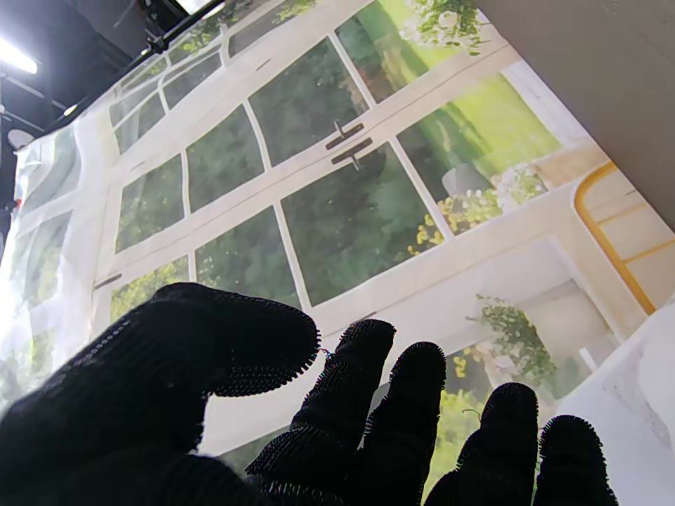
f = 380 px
Q1. What distance is the spot at pixel (631, 422) from the camera at?
A1. About 34.7 centimetres

Q2. What distance is the spot at pixel (233, 409) from the camera at?
A2. About 49.4 centimetres

Q3. What distance is the spot at pixel (586, 196) from the camera at?
A3. About 44.4 centimetres

Q4. What distance is the spot at pixel (605, 371) from the camera at?
A4. About 36.9 centimetres

Q5. What distance is the spot at pixel (76, 140) from the camera at?
A5. About 101.4 centimetres

Q6. What distance is the spot at pixel (89, 233) from the camera at?
A6. About 82.7 centimetres

Q7. Tell me if the spot at pixel (267, 262) is beyond 150 centimetres from the camera. Answer yes or no.
A7. No

